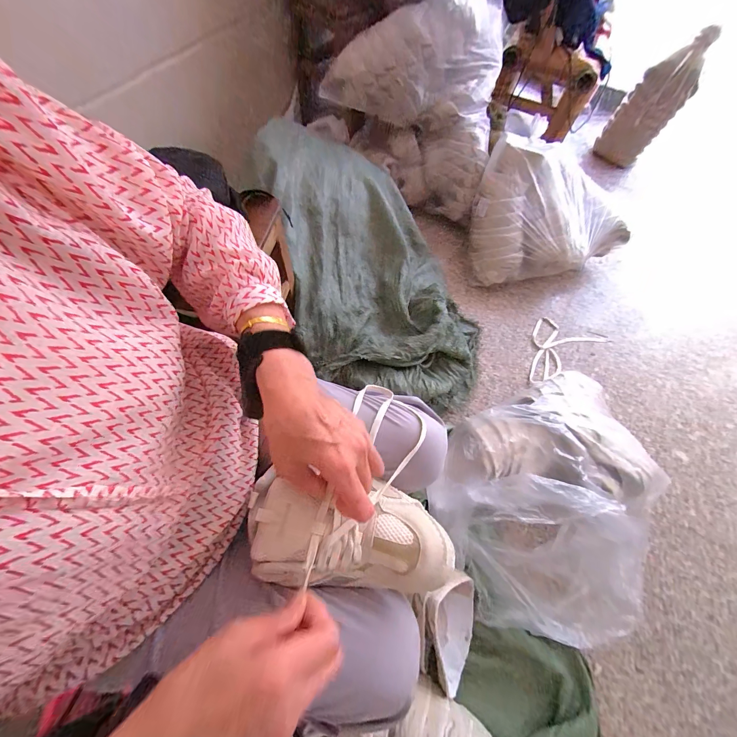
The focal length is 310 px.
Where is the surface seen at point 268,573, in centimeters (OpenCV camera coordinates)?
(-9.5, 19.5, 29.6)

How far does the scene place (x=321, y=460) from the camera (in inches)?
10.25

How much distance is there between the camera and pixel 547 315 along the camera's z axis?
998 mm

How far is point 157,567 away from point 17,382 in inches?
8.04

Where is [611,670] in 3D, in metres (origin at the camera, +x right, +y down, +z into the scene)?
(0.491, 0.611, 0.628)

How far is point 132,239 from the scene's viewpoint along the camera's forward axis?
24.5 centimetres

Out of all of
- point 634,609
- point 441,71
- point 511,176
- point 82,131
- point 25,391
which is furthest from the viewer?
point 511,176

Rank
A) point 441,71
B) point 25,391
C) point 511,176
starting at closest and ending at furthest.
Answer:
point 25,391 < point 441,71 < point 511,176

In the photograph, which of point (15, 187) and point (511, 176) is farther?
point (511, 176)

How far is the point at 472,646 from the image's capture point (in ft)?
2.049

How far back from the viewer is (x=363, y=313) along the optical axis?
82.6 centimetres

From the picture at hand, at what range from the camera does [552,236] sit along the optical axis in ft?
3.081

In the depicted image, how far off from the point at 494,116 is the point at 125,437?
1.389 meters

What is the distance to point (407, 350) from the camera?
798 millimetres

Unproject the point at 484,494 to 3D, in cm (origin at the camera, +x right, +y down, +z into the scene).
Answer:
(22.8, 24.8, 61.3)

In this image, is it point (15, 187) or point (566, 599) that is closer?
point (15, 187)

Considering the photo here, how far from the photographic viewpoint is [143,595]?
27.6 cm

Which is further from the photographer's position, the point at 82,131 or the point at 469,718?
the point at 469,718

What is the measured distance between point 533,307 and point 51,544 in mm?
1143

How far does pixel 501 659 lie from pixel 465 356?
650 mm

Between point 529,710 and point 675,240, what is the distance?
160.7 cm

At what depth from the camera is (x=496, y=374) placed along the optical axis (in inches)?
35.71

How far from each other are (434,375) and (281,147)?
0.693m
